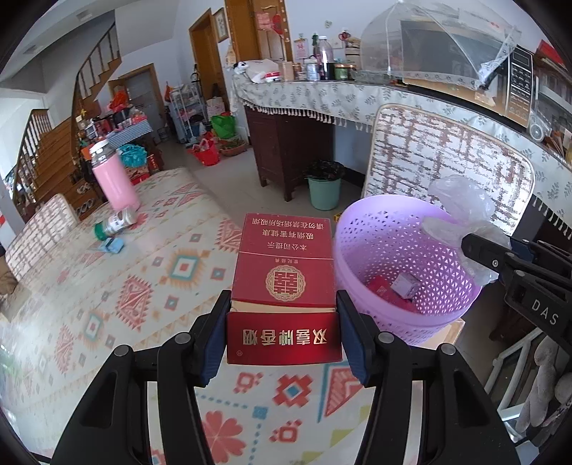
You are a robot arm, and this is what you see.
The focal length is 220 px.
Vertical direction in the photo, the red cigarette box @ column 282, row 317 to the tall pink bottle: up.
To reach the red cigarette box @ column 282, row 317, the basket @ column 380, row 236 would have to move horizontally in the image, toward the left.
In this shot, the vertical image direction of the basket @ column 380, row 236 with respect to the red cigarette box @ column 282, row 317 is up.
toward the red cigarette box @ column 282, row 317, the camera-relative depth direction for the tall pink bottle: closer
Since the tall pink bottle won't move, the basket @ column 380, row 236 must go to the left in the image to meet it.
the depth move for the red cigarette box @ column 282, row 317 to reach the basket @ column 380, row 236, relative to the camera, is farther
